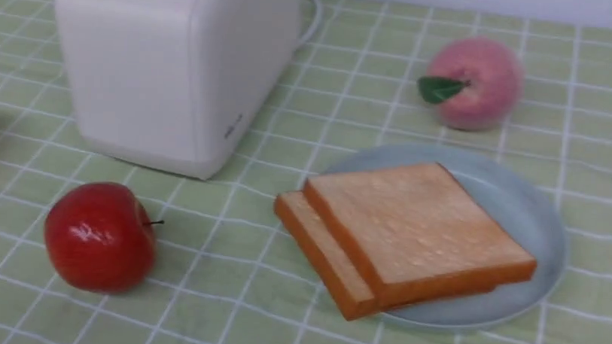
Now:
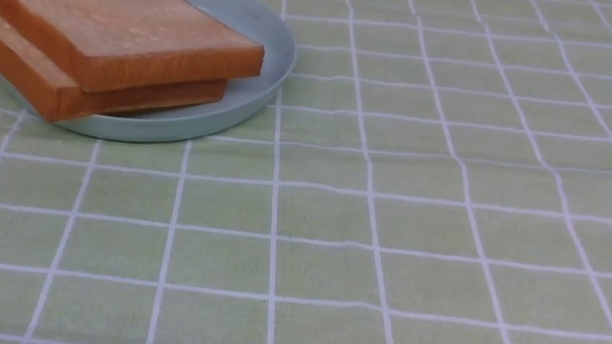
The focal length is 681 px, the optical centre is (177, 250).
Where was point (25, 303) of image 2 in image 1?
out of view
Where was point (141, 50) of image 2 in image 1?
[429, 269]
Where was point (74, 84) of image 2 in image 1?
[372, 296]
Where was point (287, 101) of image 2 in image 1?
[554, 299]
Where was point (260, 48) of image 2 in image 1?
[533, 261]
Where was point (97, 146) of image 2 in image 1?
[380, 329]
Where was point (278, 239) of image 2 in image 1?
out of view
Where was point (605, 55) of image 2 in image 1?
out of view
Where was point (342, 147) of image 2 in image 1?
out of view
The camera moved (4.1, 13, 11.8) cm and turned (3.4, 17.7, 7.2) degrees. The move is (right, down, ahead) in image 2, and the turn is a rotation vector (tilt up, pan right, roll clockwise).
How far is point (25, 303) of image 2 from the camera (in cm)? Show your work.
Match in image 1: out of view, so can't triangulate
Estimated depth ≈ 28.5 cm
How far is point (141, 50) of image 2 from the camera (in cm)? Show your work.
Match in image 1: (429, 269)
Lens distortion: small
Corrected for the turn = (429, 269) rotated by (-3.4, -17.7, -7.2) degrees = (212, 290)
Disparity in y = 290 − 50 = 240 px
Pixels from centre = 290 − 250 = 40 px
Depth = (focal length × move down − pixels from centre × move ahead) / disparity = (681 × 13 − 40 × 11.8) / 240 = (8853 − 472) / 240 = 8381 / 240 = 34.9 cm
